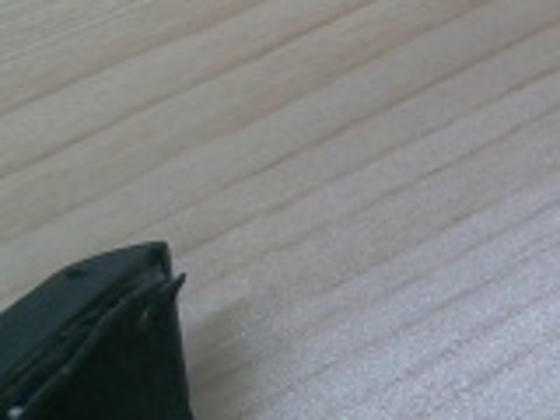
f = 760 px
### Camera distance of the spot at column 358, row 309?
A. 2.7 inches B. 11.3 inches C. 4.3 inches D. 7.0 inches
C

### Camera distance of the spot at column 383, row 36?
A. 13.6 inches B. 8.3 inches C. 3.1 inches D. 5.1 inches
D

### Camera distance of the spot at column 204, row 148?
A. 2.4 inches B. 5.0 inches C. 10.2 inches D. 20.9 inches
B

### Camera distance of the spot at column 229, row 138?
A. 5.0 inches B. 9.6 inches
A

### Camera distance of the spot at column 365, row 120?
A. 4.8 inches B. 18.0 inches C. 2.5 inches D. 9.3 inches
A

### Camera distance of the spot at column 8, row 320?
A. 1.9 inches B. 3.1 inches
B

